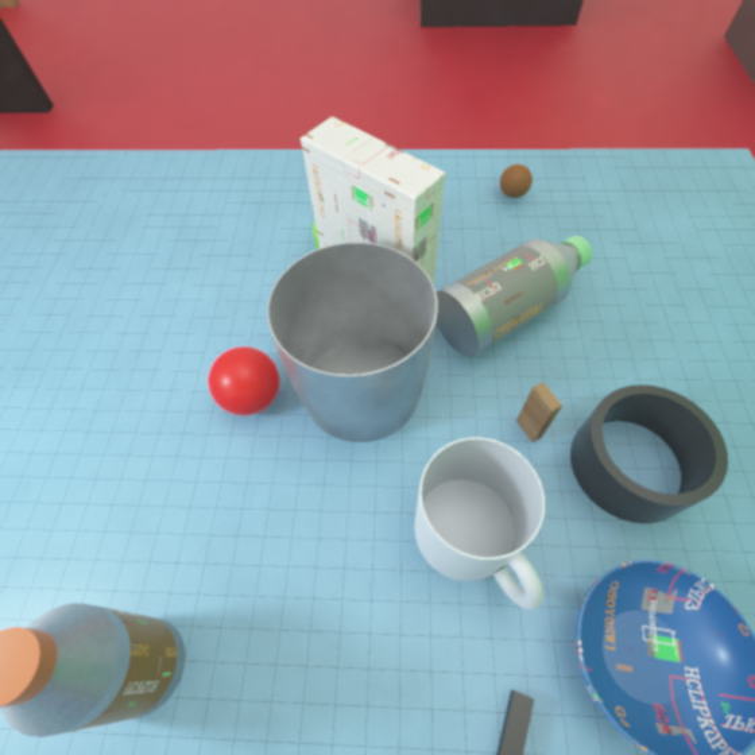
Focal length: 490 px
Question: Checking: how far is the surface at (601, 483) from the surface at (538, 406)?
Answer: 69 mm

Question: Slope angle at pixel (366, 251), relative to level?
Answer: 89 deg

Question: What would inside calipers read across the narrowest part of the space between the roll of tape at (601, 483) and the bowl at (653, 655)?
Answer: 34 mm

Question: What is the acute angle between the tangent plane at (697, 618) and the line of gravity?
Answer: 46 deg

